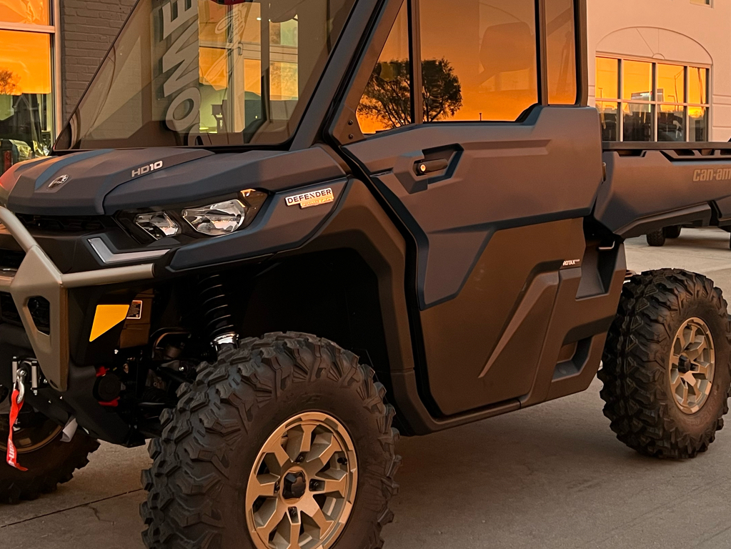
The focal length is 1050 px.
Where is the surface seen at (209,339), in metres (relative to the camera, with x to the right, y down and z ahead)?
(-0.55, 0.23, 3.72)

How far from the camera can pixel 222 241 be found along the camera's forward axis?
10.9 ft

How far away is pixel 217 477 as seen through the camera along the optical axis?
324 cm

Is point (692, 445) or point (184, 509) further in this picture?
point (692, 445)

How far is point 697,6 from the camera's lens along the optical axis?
24.0m

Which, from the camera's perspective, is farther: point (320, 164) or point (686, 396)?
point (686, 396)

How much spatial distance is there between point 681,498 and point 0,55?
7.89 metres

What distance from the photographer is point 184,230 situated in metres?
3.36

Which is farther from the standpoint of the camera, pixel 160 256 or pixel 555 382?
pixel 555 382

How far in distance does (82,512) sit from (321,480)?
1.50m

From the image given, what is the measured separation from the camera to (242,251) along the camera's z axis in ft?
11.0

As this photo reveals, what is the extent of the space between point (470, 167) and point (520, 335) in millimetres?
751

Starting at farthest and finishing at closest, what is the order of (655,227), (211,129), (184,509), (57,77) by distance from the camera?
(57,77)
(655,227)
(211,129)
(184,509)

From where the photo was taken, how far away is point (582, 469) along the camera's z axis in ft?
17.1

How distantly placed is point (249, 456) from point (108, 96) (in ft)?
6.18

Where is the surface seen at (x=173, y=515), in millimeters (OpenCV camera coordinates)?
(-582, 725, 3234)

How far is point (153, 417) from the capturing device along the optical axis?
147 inches

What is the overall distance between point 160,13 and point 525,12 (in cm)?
155

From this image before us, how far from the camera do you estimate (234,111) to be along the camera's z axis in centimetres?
387

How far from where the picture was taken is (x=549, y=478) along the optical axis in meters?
5.09

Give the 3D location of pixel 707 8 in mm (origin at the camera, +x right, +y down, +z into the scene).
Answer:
(7920, -6160, 24294)

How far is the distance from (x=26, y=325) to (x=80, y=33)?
7595 millimetres

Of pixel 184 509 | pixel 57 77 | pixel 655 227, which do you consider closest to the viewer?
pixel 184 509
